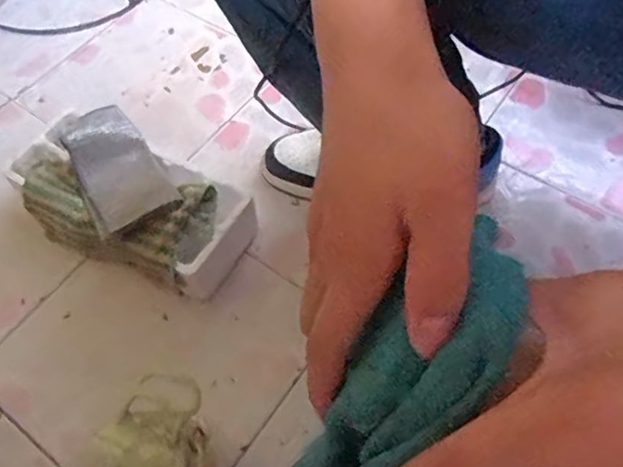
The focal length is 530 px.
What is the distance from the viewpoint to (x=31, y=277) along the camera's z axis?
0.637 m

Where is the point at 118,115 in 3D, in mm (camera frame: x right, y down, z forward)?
(-231, -141, 623)

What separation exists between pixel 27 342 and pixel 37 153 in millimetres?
225

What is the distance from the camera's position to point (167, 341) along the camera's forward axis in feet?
1.952

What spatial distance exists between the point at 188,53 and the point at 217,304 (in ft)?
1.374

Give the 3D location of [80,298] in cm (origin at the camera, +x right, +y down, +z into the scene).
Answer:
(-27.8, 7.9, 61.9)

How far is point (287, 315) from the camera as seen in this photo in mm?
599

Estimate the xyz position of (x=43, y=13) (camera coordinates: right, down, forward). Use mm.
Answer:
(-448, -367, 866)

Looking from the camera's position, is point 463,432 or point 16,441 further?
point 16,441

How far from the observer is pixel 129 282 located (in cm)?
63.6

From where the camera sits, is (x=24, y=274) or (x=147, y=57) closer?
(x=24, y=274)

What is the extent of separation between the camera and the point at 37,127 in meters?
0.755

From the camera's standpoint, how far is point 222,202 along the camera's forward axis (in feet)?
1.896

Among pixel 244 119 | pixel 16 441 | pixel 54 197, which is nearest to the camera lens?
pixel 16 441

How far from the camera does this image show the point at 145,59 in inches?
31.72

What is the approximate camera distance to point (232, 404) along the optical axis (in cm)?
55.5

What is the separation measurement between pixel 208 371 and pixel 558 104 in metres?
0.591

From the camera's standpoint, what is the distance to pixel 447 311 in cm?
20.5

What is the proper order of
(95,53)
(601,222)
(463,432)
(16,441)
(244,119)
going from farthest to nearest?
(95,53) > (244,119) > (601,222) > (16,441) > (463,432)

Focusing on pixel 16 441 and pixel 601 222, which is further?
pixel 601 222

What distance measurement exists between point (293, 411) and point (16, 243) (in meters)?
0.433

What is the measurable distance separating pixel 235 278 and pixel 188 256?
0.319 ft

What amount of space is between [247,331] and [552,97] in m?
0.533
